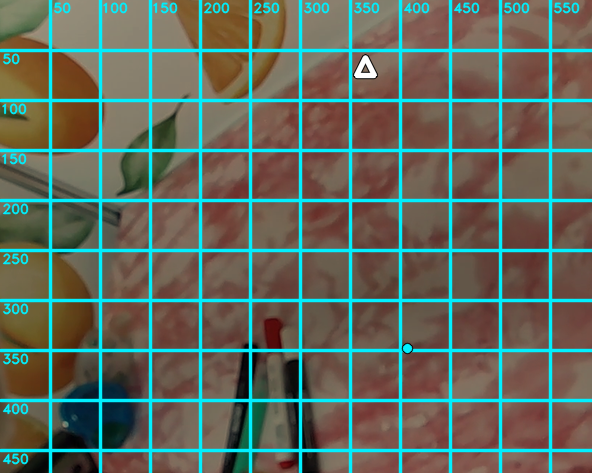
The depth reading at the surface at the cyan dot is 13.9 inches.
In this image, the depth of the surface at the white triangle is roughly 20.0 inches.
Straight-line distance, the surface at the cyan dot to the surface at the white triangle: 12.2 inches.
